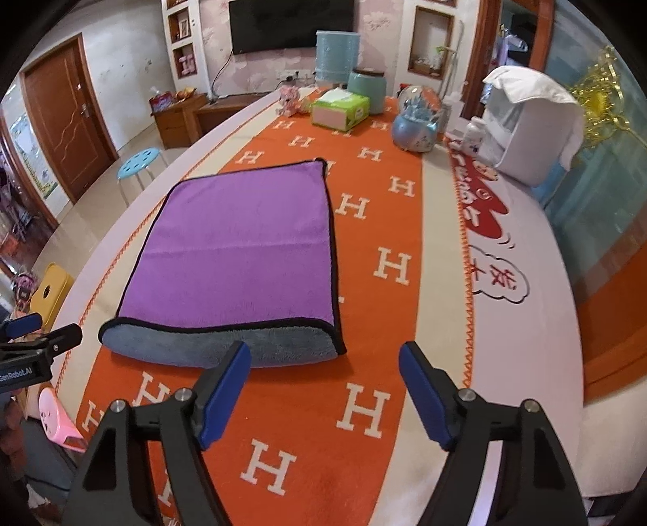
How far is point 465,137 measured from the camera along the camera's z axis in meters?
0.465

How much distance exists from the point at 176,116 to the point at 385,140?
7.576 feet

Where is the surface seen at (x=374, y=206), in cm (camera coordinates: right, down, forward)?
(7.5, -10.8, 35.9)

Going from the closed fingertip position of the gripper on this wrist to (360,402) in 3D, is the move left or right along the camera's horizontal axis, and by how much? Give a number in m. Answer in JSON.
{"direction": "right", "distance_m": 0.033}

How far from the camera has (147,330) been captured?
0.226 m

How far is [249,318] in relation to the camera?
25.5 centimetres

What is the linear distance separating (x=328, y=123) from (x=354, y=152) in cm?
13.5

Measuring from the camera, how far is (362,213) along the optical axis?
0.350 m

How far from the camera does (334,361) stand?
0.777 ft

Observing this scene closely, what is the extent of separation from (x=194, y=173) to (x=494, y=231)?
22.62 inches

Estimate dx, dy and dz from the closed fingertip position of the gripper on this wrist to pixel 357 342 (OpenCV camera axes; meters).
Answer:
(0.032, 0.029, 0.119)

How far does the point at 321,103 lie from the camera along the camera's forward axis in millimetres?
475

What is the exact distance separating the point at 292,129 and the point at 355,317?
480 mm

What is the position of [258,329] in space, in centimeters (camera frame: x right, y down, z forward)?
(-6.5, 5.0, 23.1)

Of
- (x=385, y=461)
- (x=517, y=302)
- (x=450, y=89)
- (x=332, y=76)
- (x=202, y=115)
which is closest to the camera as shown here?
(x=385, y=461)

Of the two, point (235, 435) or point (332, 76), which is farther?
point (332, 76)

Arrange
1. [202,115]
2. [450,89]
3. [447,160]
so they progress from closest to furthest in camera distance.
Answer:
[447,160] < [450,89] < [202,115]

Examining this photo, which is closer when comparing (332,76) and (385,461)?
(385,461)

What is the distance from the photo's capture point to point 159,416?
0.061m

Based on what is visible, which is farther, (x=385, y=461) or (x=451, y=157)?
(x=451, y=157)

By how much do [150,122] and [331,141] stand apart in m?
3.793

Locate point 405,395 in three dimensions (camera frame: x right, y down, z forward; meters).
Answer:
(0.080, 0.116, 0.217)

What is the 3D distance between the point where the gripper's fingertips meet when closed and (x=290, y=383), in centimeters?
12.0

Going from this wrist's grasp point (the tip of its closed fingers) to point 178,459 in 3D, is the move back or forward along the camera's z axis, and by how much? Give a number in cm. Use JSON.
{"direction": "back", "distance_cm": 8.3}

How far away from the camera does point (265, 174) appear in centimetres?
39.3

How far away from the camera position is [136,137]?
92.19 inches

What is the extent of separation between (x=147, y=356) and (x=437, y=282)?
35.5cm
